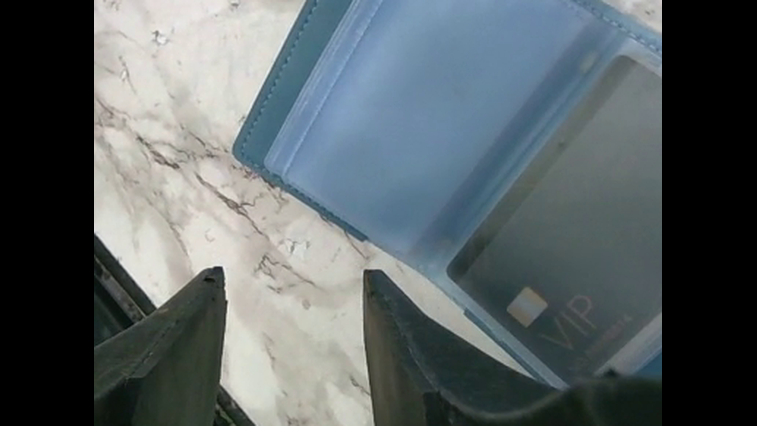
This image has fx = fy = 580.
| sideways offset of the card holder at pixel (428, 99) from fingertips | 1.6 inches right |
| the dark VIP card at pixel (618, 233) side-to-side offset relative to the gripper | 3.6 inches right |
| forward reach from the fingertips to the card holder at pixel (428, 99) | 2.3 inches |
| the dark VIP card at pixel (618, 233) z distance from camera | 6.4 inches |
